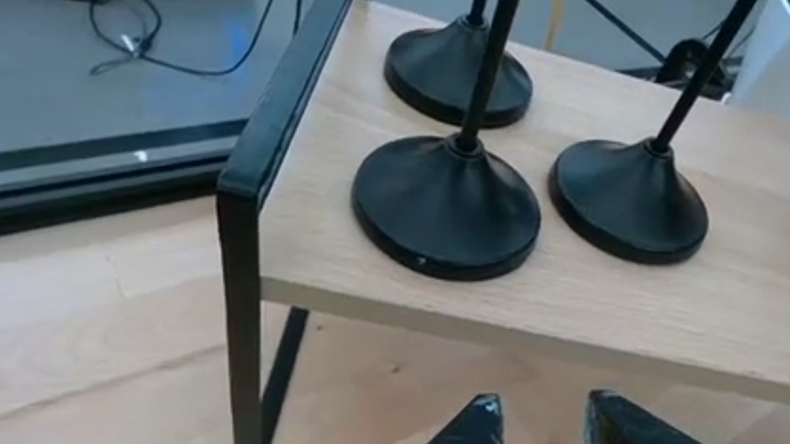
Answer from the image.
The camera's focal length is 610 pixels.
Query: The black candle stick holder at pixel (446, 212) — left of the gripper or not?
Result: yes
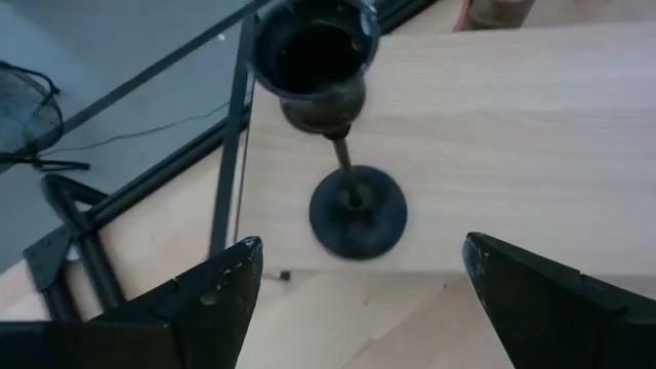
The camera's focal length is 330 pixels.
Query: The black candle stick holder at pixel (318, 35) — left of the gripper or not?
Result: yes
